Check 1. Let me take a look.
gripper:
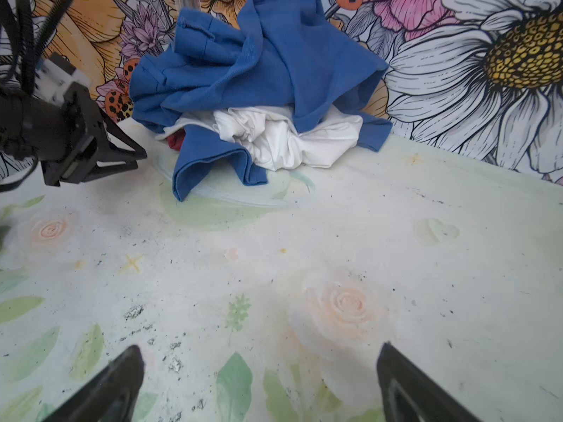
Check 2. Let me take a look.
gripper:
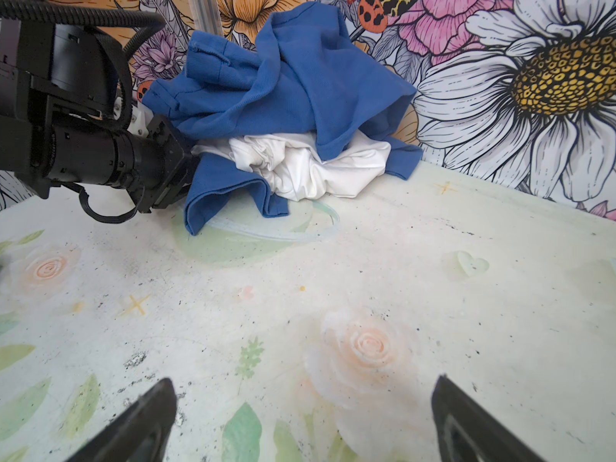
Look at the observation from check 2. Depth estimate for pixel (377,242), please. About 322 millimeters from the camera.
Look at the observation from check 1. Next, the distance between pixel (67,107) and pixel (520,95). The distance is about 567 millimeters.
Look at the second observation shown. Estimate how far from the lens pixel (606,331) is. That's 243 millimeters.
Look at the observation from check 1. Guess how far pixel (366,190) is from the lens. Roughly 348 millimeters from the viewpoint.
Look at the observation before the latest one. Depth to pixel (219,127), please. Around 325 millimeters.
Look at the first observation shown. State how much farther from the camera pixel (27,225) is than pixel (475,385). Depth difference is 90 millimeters.
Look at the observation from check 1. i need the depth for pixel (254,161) 362 millimeters, roughly.
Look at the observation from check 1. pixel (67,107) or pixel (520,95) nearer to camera That's pixel (67,107).
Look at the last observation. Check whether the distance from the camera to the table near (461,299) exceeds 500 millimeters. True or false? false
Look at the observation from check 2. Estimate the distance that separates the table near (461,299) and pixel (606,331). The distance is about 126 millimeters.
